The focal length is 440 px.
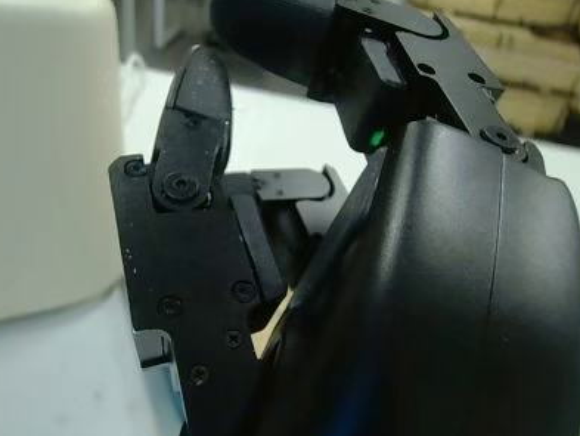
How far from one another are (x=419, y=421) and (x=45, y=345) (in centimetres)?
24.9

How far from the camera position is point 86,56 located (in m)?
0.182

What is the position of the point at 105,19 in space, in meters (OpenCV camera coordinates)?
(-0.078, -0.084, 0.187)

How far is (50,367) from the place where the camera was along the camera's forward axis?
0.233m

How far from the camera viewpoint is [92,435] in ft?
0.686

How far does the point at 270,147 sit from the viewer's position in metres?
0.509

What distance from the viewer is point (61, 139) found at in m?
0.199

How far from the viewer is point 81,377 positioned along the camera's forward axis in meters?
0.232

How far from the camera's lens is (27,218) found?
0.699ft

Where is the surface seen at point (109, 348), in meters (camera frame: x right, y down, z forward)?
(-0.103, 0.075, 0.250)

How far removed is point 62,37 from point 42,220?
0.091 m

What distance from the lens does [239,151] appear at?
0.488 meters

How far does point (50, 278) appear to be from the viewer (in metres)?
0.239

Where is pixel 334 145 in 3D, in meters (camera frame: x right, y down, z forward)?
(0.053, -0.087, 0.541)
